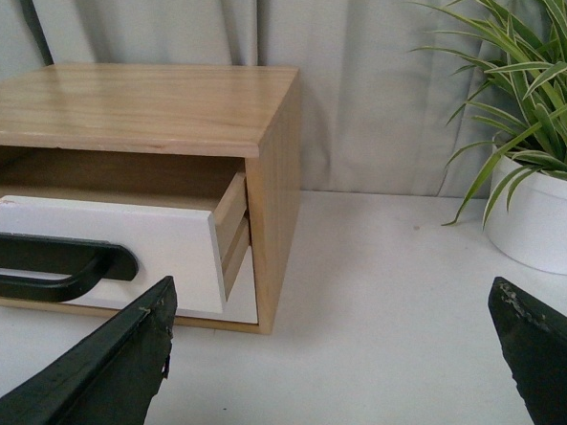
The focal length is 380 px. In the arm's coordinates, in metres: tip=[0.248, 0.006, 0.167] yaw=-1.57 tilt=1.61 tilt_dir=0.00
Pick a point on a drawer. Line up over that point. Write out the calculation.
Drawer: pixel (173, 210)
Spot straight below the gripper: below the image
Error right in the image ~ -0.080 m
Error up in the image ~ 0.119 m
Image right, in the arm's axes = (cos(yaw), sin(yaw)) = (cos(-1.57), sin(-1.57)) = (0.001, -1.000)
Image up, in the arm's axes = (-sin(yaw), cos(yaw)) = (1.000, 0.001)
Move = error right * image right + error up * image up = -0.080 * (0.001, -1.000) + 0.119 * (1.000, 0.001) = (0.119, 0.080) m
New position = tip + move = (0.248, 0.006) + (0.119, 0.080) = (0.367, 0.086) m
Length of the move = sqrt(0.119**2 + 0.080**2) = 0.143 m
Lined up already (within 0.02 m)? 0.143 >= 0.02, so no
